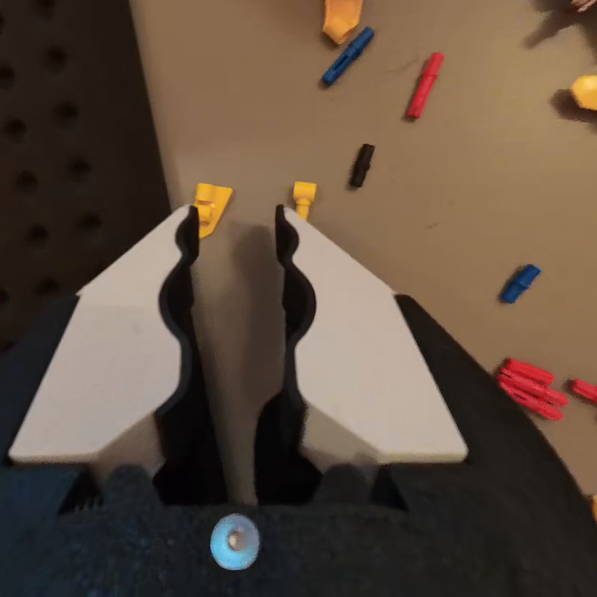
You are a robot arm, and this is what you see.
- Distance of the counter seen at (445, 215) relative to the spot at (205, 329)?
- Approximately 10.6 centimetres.
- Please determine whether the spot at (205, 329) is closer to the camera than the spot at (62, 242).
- No.
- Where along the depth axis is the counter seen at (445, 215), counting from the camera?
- Approximately 16.4 centimetres.
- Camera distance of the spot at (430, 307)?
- Approximately 17.0 centimetres.
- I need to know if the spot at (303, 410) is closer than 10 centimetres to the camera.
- Yes.
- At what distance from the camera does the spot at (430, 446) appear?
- Approximately 7.0 centimetres.
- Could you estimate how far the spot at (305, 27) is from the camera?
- Approximately 15.4 centimetres.
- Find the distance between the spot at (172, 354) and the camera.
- Approximately 7.8 centimetres.
